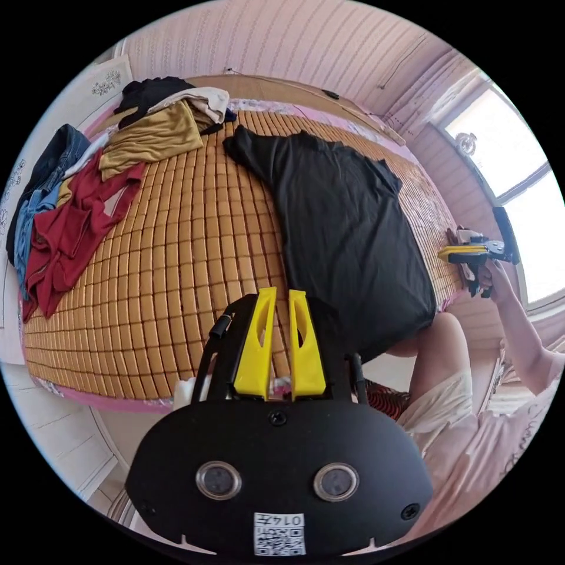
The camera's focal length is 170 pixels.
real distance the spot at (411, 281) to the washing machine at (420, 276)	Not visible.
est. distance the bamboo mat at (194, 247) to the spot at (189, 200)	11.1cm.
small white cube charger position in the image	Not visible.
